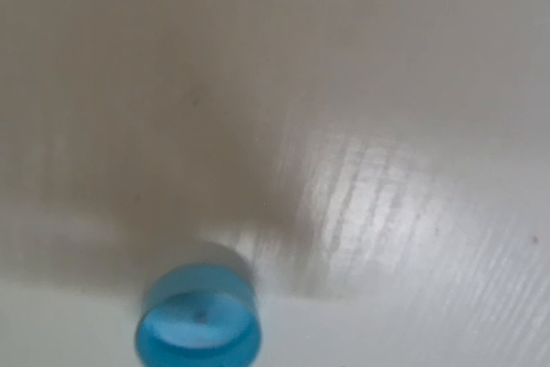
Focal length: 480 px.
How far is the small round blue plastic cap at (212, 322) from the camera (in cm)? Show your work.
Physical size ≈ 2.6 cm
Edges: (136, 333), (257, 317)
Apparent size = √((257 − 136)² + (333 − 317)²) = 122 px
Depth = focal length × physical size / apparent size = 480 × 2.6 / 122 = 10.2 cm
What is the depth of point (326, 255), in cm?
10.4
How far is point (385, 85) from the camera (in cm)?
8.8
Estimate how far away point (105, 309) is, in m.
0.103
